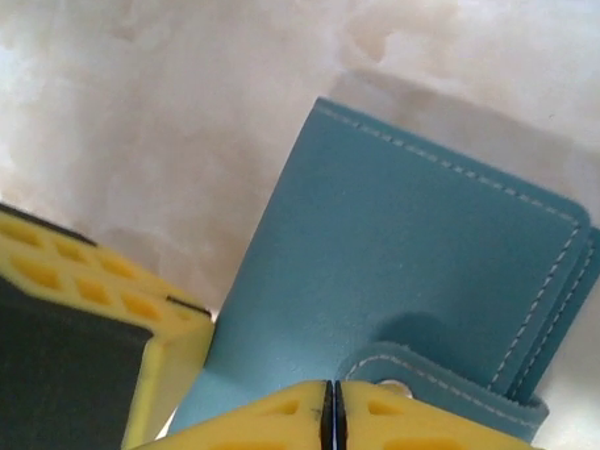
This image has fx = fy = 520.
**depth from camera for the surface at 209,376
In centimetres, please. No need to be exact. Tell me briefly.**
Close to 14 centimeters.

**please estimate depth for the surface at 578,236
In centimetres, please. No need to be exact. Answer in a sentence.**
The depth is 11 centimeters.

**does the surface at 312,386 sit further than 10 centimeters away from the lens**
No

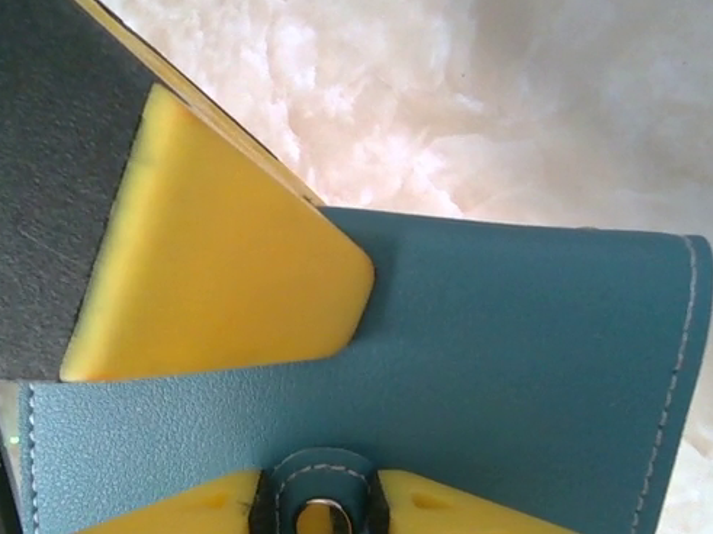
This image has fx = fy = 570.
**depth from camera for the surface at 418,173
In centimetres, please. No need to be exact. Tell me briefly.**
Close to 24 centimeters.

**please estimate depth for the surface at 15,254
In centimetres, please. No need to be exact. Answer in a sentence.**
The depth is 6 centimeters.

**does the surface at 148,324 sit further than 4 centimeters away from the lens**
Yes

